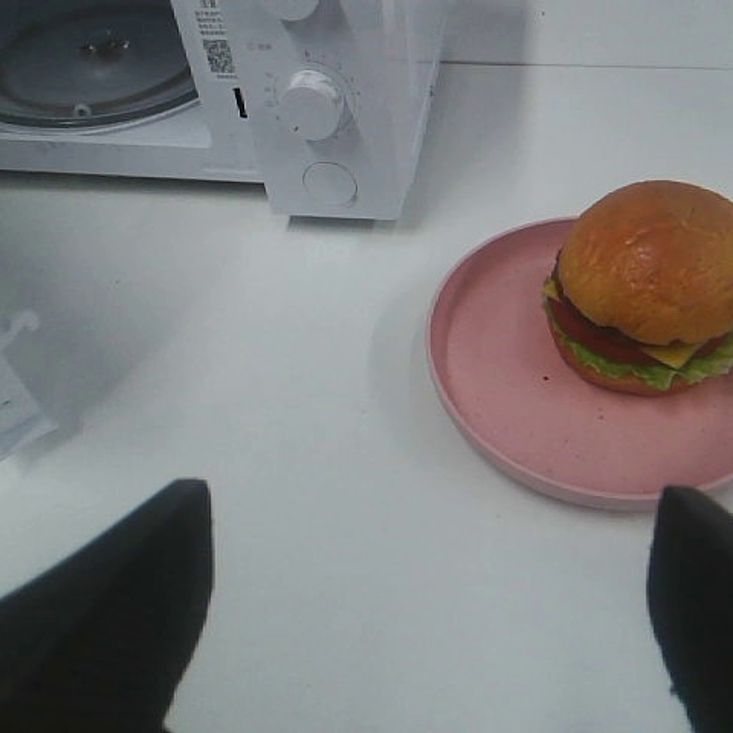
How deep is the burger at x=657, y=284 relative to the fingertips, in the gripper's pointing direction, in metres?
0.259 m.
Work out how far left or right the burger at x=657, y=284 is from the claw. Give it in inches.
Estimate: 4.5 in right.
